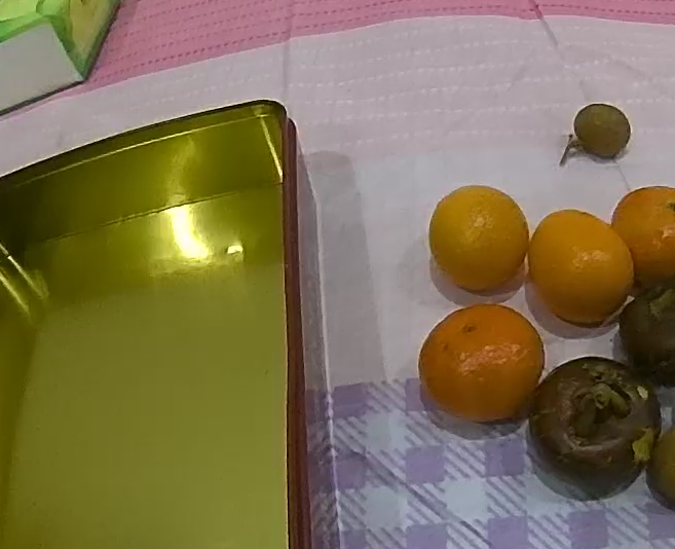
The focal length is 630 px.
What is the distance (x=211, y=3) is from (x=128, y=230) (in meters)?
0.248

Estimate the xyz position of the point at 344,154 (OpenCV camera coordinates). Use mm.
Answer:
(3, -57, 299)

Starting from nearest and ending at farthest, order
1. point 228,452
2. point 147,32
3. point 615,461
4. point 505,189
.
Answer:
point 615,461, point 228,452, point 505,189, point 147,32

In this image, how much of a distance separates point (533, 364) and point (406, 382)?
48 millimetres

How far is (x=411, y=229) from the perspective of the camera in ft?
0.857

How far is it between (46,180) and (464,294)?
0.195 meters

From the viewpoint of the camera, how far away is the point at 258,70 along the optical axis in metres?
0.366

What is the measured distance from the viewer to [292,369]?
0.170 metres

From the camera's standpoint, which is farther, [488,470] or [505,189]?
[505,189]

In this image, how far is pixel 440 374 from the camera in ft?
0.616

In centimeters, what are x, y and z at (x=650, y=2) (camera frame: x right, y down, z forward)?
(20.3, -19.3, 36.3)

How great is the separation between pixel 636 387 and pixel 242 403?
5.32 inches

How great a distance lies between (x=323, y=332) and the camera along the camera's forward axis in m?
0.237

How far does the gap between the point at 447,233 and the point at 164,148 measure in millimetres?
131

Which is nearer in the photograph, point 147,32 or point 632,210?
point 632,210

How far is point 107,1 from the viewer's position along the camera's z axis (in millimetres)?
468

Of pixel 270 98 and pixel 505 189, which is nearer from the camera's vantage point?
pixel 505 189

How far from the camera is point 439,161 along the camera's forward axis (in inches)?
11.21

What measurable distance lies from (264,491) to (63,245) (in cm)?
17.4

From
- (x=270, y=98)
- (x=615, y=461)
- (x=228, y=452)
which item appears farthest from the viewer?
(x=270, y=98)

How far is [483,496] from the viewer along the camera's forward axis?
185 mm

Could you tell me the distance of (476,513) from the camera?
7.13 inches

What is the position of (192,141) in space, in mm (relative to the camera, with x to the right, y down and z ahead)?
(-63, -59, 267)
